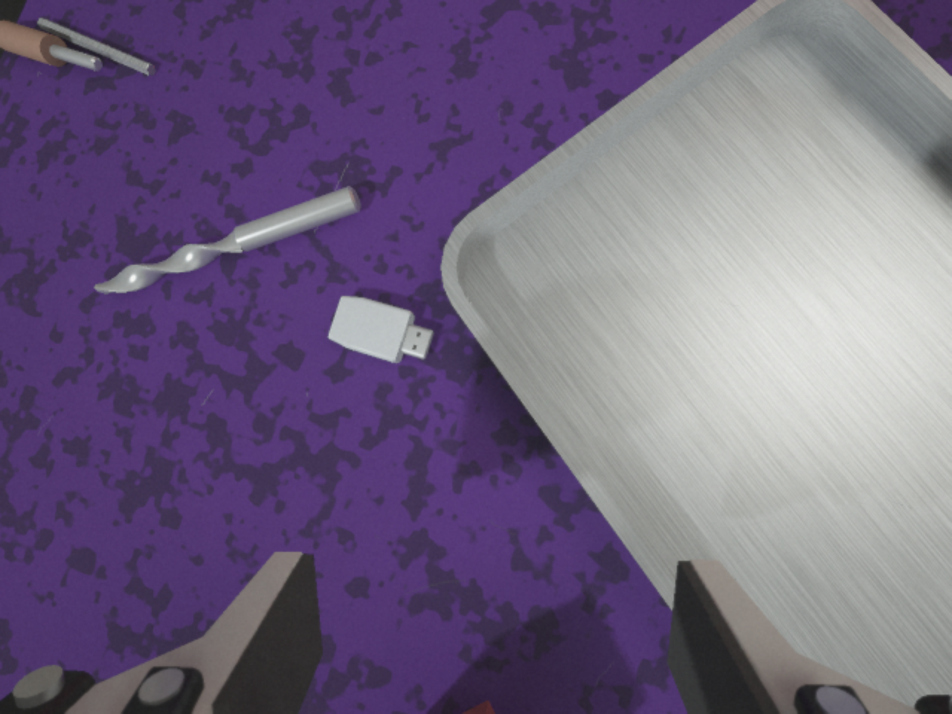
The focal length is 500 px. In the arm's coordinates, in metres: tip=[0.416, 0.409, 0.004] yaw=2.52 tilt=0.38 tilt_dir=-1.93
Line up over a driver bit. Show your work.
Driver bit: pixel (97, 46)
Going straight down, the gripper lands at: (508, 551)
Gap right in the image ≈ -0.134 m
Gap up in the image ≈ 0.153 m
Image right, in the arm's axes = (cos(yaw), sin(yaw)) = (cos(2.52), sin(2.52)) = (-0.813, 0.582)
Image up, in the arm's axes = (-sin(yaw), cos(yaw)) = (-0.582, -0.813)
Move = gap right · image right + gap up · image up = -0.134 · (-0.813, 0.582) + 0.153 · (-0.582, -0.813) = (0.020, -0.202) m
Target = tip + move = (0.416, 0.409) + (0.020, -0.202) = (0.436, 0.207) m
Distance to move = √(0.020² + (-0.202)²) = 0.203 m
Lined up already (within 0.02 m)? 0.203 ≥ 0.02, so no
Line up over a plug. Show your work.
Plug: pixel (378, 329)
Going straight down, the gripper lands at: (508, 551)
Gap right in the image ≈ -0.035 m
Gap up in the image ≈ 0.057 m
Image right, in the arm's axes = (cos(yaw), sin(yaw)) = (cos(2.52), sin(2.52)) = (-0.813, 0.582)
Image up, in the arm's axes = (-sin(yaw), cos(yaw)) = (-0.582, -0.813)
Move = gap right · image right + gap up · image up = -0.035 · (-0.813, 0.582) + 0.057 · (-0.582, -0.813) = (-0.005, -0.067) m
Target = tip + move = (0.416, 0.409) + (-0.005, -0.067) = (0.411, 0.342) m
Distance to move = √((-0.005)² + (-0.067)²) = 0.067 m
Lined up already (within 0.02 m)? 0.067 ≥ 0.02, so no
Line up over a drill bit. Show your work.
Drill bit: pixel (240, 240)
Going straight down, the gripper lands at: (508, 551)
Gap right in the image ≈ -0.076 m
Gap up in the image ≈ 0.083 m
Image right, in the arm's axes = (cos(yaw), sin(yaw)) = (cos(2.52), sin(2.52)) = (-0.813, 0.582)
Image up, in the arm's axes = (-sin(yaw), cos(yaw)) = (-0.582, -0.813)
Move = gap right · image right + gap up · image up = -0.076 · (-0.813, 0.582) + 0.083 · (-0.582, -0.813) = (0.013, -0.112) m
Target = tip + move = (0.416, 0.409) + (0.013, -0.112) = (0.429, 0.297) m
Distance to move = √(0.013² + (-0.112)²) = 0.113 m
Lined up already (within 0.02 m)? 0.113 ≥ 0.02, so no
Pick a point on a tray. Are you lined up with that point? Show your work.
Tray: pixel (753, 326)
Going straight down, the gripper lands at: (508, 551)
Gap right in the image ≈ 0.062 m
Gap up in the image ≈ 0.058 m
Image right, in the arm's axes = (cos(yaw), sin(yaw)) = (cos(2.52), sin(2.52)) = (-0.813, 0.582)
Image up, in the arm's axes = (-sin(yaw), cos(yaw)) = (-0.582, -0.813)
Move = gap right · image right + gap up · image up = 0.062 · (-0.813, 0.582) + 0.058 · (-0.582, -0.813) = (-0.084, -0.011) m
Target = tip + move = (0.416, 0.409) + (-0.084, -0.011) = (0.332, 0.398) m
Distance to move = √((-0.084)² + (-0.011)²) = 0.085 m
Lined up (within 0.02 m)? 0.085 ≥ 0.02, so no
